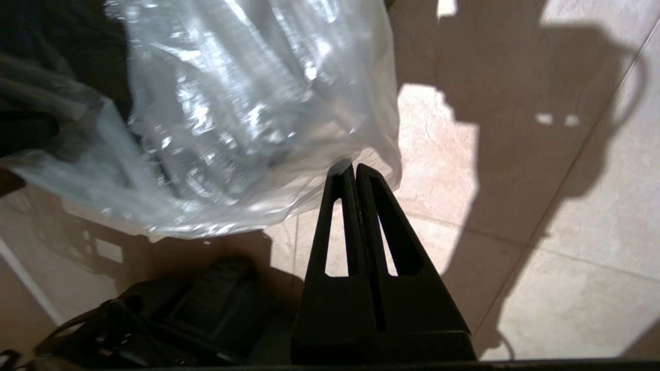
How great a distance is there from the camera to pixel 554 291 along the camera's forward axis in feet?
1.417

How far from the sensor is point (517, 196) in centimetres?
38.3

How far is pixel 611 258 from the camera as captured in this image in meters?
0.386

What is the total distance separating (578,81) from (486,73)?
8.1 cm

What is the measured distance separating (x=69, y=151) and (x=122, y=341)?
35.3 cm

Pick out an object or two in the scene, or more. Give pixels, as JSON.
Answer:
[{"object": "new bag", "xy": [247, 118]}]

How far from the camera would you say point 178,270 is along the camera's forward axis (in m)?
0.674

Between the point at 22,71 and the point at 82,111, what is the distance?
0.126 feet

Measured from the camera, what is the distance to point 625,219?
0.358m

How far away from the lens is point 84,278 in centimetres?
82.1

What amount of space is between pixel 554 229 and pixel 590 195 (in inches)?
2.16

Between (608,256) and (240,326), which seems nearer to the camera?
(608,256)

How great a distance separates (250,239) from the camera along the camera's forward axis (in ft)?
1.845

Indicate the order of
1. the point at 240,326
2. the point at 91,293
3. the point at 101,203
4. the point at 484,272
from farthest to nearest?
the point at 91,293, the point at 240,326, the point at 484,272, the point at 101,203

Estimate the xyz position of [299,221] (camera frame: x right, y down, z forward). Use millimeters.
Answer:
(-48, 53, 510)

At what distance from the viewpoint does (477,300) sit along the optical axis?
47.8cm

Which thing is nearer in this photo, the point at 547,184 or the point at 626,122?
the point at 626,122

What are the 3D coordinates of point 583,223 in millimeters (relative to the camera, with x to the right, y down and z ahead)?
(287, 41, 375)
